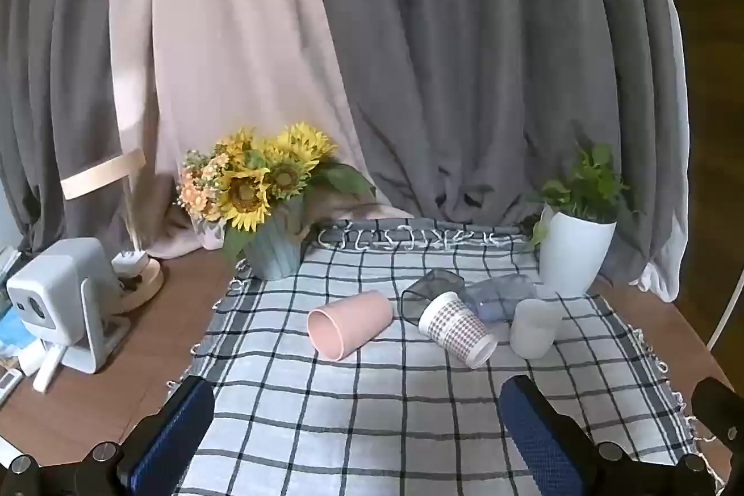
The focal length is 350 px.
Query: longest dimension the pink cup at column 349, row 322
Give it in mm. Spell it out.
Result: one hundred nineteen millimetres
Query: Farther one, the pink cup at column 349, row 322 or the checked cloth at column 377, row 469?
Result: the pink cup
Query: How wide is the pink cup at column 349, row 322 from the gripper's point of view, in mm? Spell it out.
Result: sixty-four millimetres
Query: Find the distance between the pink cup at column 349, row 322 and the checked cloth at column 377, row 469. Give it in mm. Spell it out.
Result: one hundred eighty-two millimetres
Query: Does the patterned paper cup at column 447, row 320 fit in 33 millimetres of space side to side?
Result: no
Query: Camera distance of the white plant pot at column 573, row 248, in mm? Spell it out.
Result: four hundred ninety millimetres
